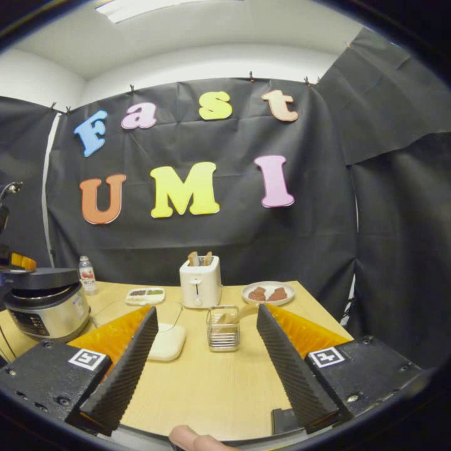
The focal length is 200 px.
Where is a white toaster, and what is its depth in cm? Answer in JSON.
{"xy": [202, 284], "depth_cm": 62.0}
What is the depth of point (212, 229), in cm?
97.2
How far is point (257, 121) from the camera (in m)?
0.95
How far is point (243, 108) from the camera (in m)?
0.97
